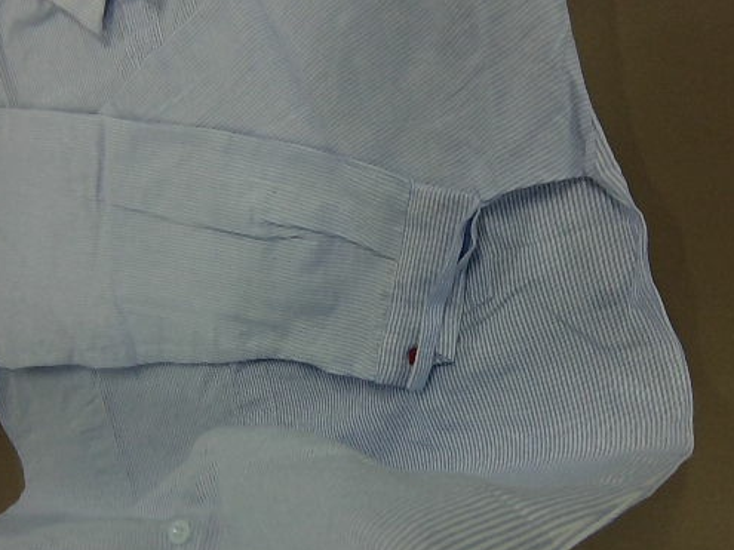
Query: Where in the image do you see the dark red button, and how far from the camera (in cm)?
Result: (412, 359), 40 cm
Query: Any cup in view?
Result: No.
Query: Give me the depth of the surface at (639, 466). Use cm. Use a full sentence.
Result: The surface at (639, 466) has a depth from the camera of 35 cm.
Query: Are the camera and the cuff less than 30 cm apart?
Result: No.
